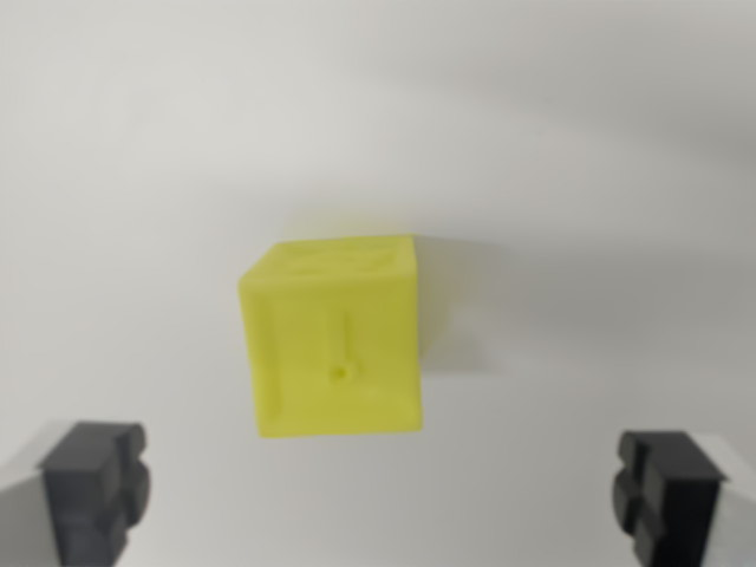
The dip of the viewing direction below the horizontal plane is 74 degrees.
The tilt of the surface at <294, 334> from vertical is 89 degrees.
